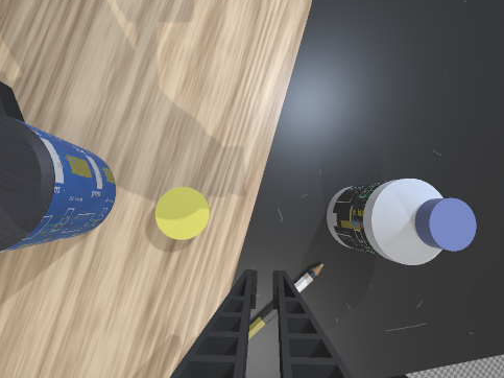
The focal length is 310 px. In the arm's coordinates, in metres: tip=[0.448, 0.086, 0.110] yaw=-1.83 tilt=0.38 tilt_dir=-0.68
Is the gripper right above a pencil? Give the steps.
Pencil: pixel (271, 312)
Going straight down, the gripper lands at: (246, 251)
Gap right in the picture ≈ 0.023 m
Gap up in the picture ≈ -0.052 m
Picture right, in the arm's axes = (cos(yaw), sin(yaw)) = (cos(-1.83), sin(-1.83)) = (-0.256, -0.967)
Picture up, in the arm's axes = (-sin(yaw), cos(yaw)) = (0.967, -0.256)
Move = gap right * picture right + gap up * picture up = 0.023 * (-0.256, -0.967) + (-0.052) * (0.967, -0.256) = (-0.056, -0.009) m
New position = tip + move = (0.448, 0.086) + (-0.056, -0.009) = (0.392, 0.077) m
Length of the move = sqrt((-0.056)^2 + (-0.009)^2) = 0.057 m
Lined up (within 0.02 m)? 0.057 >= 0.02, so no
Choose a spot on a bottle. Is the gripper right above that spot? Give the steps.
Bottle: pixel (400, 220)
Going straight down, the gripper lands at: (246, 251)
Gap right in the picture ≈ 0.086 m
Gap up in the picture ≈ 0.033 m
Picture right, in the arm's axes = (cos(yaw), sin(yaw)) = (cos(-1.83), sin(-1.83)) = (-0.256, -0.967)
Picture up, in the arm's axes = (-sin(yaw), cos(yaw)) = (0.967, -0.256)
Move = gap right * picture right + gap up * picture up = 0.086 * (-0.256, -0.967) + 0.033 * (0.967, -0.256) = (0.010, -0.092) m
New position = tip + move = (0.448, 0.086) + (0.010, -0.092) = (0.458, -0.006) m
Length of the move = sqrt(0.010^2 + (-0.092)^2) = 0.093 m
Lined up (within 0.02 m)? 0.093 >= 0.02, so no
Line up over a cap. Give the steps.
Cap: pixel (182, 213)
Going straight down, the gripper lands at: (246, 251)
Gap right in the picture ≈ -0.055 m
Gap up in the picture ≈ 0.033 m
Picture right, in the arm's axes = (cos(yaw), sin(yaw)) = (cos(-1.83), sin(-1.83)) = (-0.256, -0.967)
Picture up, in the arm's axes = (-sin(yaw), cos(yaw)) = (0.967, -0.256)
Move = gap right * picture right + gap up * picture up = -0.055 * (-0.256, -0.967) + 0.033 * (0.967, -0.256) = (0.046, 0.045) m
New position = tip + move = (0.448, 0.086) + (0.046, 0.045) = (0.494, 0.131) m
Length of the move = sqrt(0.046^2 + 0.045^2) = 0.064 m
Lined up before the move (within 0.02 m)? 0.064 >= 0.02, so no
